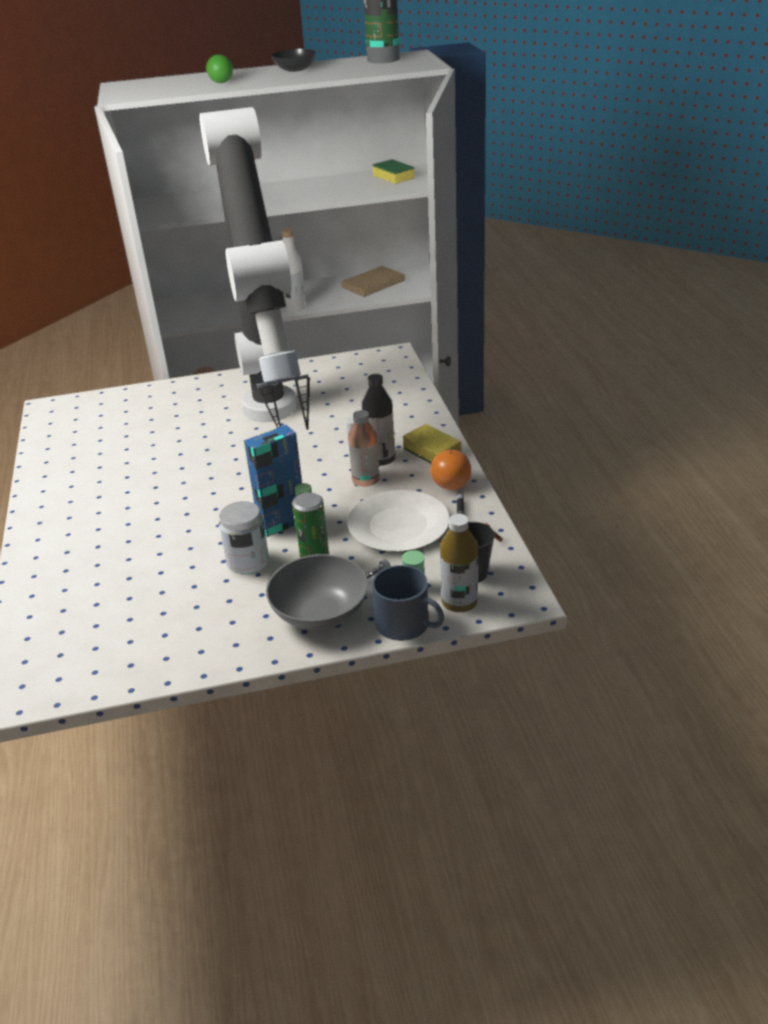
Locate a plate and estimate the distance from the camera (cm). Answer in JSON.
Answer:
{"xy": [398, 520], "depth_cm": 181.3}

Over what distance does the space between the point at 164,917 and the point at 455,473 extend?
1076mm

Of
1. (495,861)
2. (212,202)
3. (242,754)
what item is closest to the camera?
(495,861)

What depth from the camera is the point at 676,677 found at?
242.6 cm

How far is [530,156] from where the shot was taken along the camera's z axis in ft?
15.942

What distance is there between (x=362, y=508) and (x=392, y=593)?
0.274m

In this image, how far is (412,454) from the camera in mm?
2002

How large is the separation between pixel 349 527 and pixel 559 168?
3.606 metres

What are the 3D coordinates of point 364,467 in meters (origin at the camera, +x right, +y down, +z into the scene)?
(-0.038, -0.087, 1.889)

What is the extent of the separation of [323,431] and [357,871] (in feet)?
3.057

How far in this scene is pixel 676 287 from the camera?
4320mm

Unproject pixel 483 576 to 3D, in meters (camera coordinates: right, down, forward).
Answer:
(0.170, 0.110, 1.658)

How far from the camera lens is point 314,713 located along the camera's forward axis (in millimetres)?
2395

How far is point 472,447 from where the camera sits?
3342 millimetres

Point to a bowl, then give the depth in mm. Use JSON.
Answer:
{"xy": [317, 591], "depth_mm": 1657}

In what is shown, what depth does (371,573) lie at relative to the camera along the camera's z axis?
1675mm

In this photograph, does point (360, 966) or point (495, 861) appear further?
point (495, 861)

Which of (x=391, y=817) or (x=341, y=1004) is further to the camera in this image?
(x=391, y=817)

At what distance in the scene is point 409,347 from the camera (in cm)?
239.8
